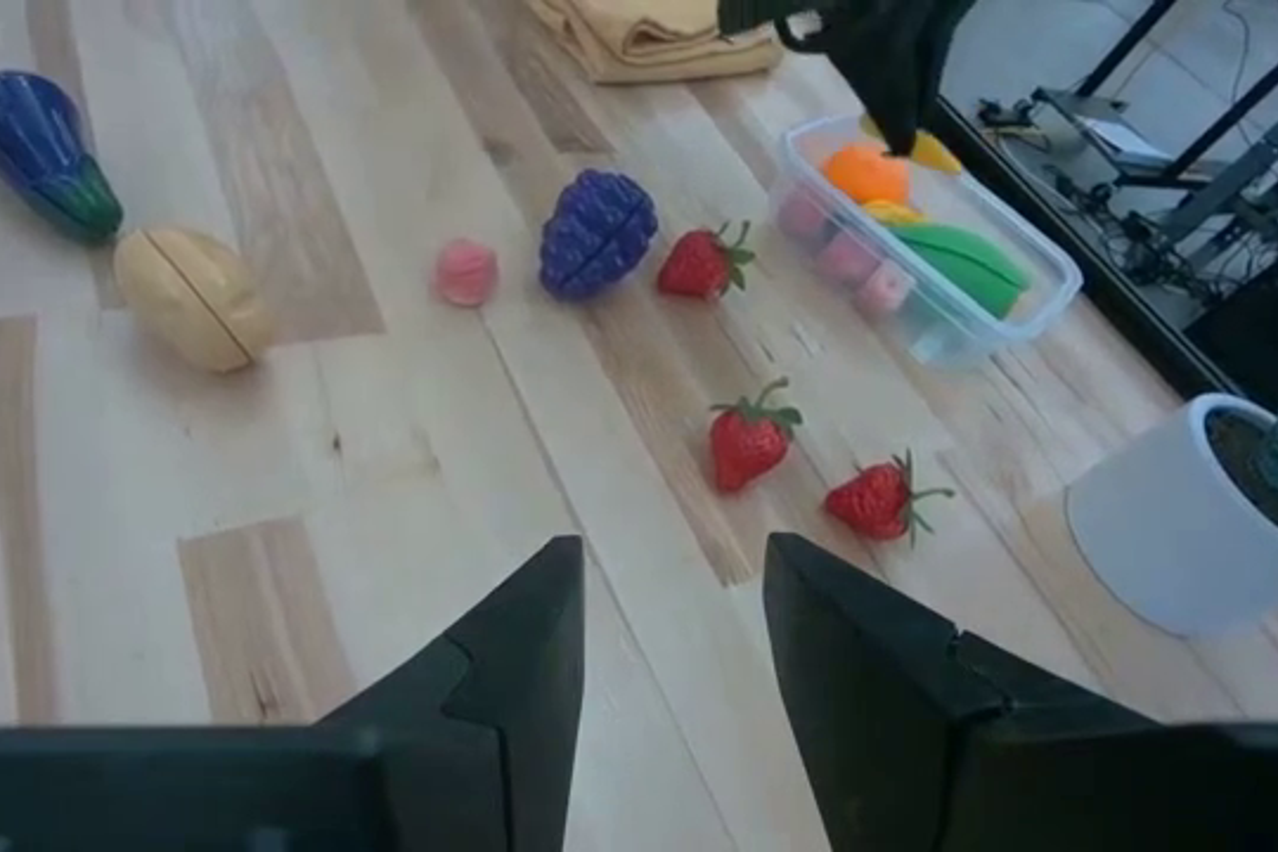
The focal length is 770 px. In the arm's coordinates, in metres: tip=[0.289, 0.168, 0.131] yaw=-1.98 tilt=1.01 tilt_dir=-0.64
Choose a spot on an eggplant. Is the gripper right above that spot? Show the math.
Eggplant: at (39, 145)
Where the gripper would land: (462, 774)
Gap right in the picture: about -0.183 m
Gap up in the picture: about 0.200 m
Picture right, in the arm's axes = (cos(yaw), sin(yaw)) = (cos(-1.98), sin(-1.98)) = (-0.398, -0.917)
Picture up, in the arm's axes = (-sin(yaw), cos(yaw)) = (0.917, -0.398)
Move = gap right * picture right + gap up * picture up = -0.183 * (-0.398, -0.917) + 0.200 * (0.917, -0.398) = (0.256, 0.088) m
Goal = tip + move = (0.289, 0.168) + (0.256, 0.088) = (0.545, 0.256) m
Distance to move = sqrt(0.256^2 + 0.088^2) = 0.271 m
Lined up (within 0.02 m)? 0.271 >= 0.02, so no
